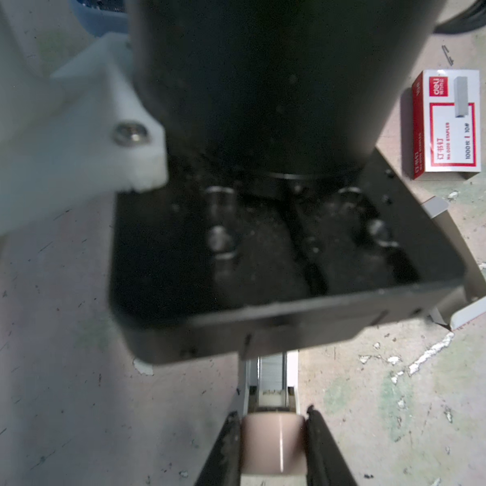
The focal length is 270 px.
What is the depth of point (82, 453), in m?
0.151
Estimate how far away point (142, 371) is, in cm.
15.3
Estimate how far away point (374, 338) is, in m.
0.153
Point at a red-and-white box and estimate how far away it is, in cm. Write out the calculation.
Pixel: (446, 90)
Edge pixels: (445, 69), (447, 172)
Apparent span = sqrt((447 - 445)^2 + (172 - 69)^2) = 103 px
True span: about 5.1 cm
Depth = focal length * true span / apparent span = 270 * 5.1 / 103 = 13.4 cm
